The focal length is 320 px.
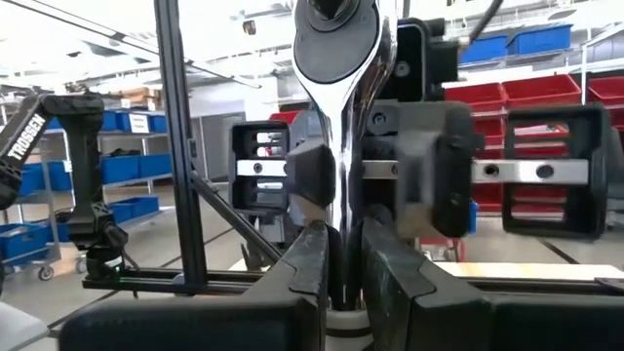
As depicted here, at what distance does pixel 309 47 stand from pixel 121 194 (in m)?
4.886

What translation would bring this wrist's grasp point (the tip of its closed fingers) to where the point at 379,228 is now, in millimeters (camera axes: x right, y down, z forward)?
(10, -2, -13)

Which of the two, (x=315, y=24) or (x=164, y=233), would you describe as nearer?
(x=315, y=24)

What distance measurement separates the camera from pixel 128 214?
362.5 cm

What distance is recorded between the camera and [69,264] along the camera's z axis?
3032 mm

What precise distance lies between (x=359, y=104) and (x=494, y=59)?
3283 millimetres

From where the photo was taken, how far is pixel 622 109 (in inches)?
110.41

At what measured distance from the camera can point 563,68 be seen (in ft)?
9.894

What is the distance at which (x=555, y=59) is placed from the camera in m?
2.894

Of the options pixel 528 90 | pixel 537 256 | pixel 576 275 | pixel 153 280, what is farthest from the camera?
pixel 528 90

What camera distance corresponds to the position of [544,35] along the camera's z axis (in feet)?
8.345

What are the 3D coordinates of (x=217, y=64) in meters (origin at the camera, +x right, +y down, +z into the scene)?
(-1.372, -1.609, 4.531)

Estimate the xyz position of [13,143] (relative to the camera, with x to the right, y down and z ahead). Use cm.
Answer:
(-48.9, -5.3, 50.8)

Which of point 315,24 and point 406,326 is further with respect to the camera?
point 315,24

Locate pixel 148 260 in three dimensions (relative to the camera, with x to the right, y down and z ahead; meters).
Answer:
(-1.543, 0.795, 2.938)

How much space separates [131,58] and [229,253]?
3099 mm

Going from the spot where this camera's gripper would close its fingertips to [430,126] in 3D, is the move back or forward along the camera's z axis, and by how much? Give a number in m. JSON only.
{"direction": "forward", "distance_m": 0.031}

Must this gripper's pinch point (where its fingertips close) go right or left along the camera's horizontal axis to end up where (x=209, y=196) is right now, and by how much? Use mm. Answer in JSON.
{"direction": "left", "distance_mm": 200}

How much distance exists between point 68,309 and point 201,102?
3122 mm

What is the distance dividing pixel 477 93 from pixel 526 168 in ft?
10.424

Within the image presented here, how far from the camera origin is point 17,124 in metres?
0.523

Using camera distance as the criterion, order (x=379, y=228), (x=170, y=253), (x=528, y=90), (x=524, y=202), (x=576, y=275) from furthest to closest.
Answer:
(x=170, y=253)
(x=528, y=90)
(x=576, y=275)
(x=524, y=202)
(x=379, y=228)

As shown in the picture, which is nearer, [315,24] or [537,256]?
[315,24]

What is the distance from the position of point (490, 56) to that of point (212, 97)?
3578 millimetres

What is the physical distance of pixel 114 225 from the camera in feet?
2.247

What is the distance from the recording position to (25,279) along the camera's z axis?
2.855 m

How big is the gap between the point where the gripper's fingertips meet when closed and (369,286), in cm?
2.5
